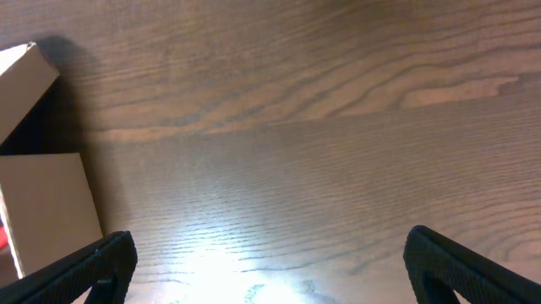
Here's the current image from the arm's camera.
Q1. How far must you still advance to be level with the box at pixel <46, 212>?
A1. 14.5 centimetres along the approach axis.

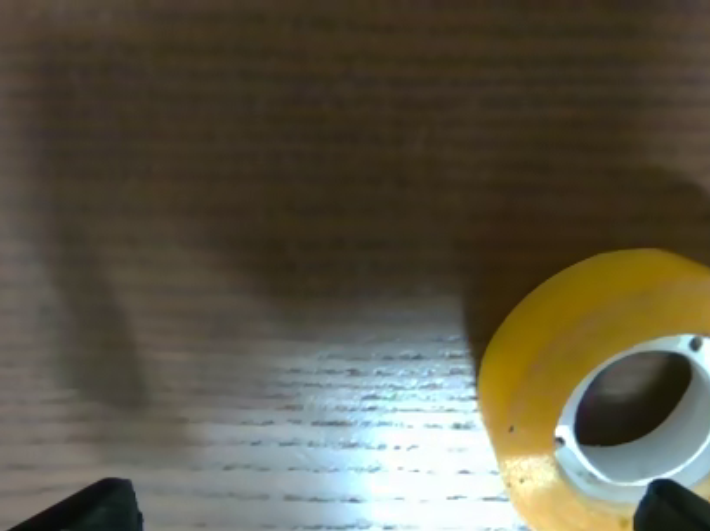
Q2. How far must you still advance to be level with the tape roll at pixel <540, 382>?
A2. 0.7 centimetres along the approach axis.

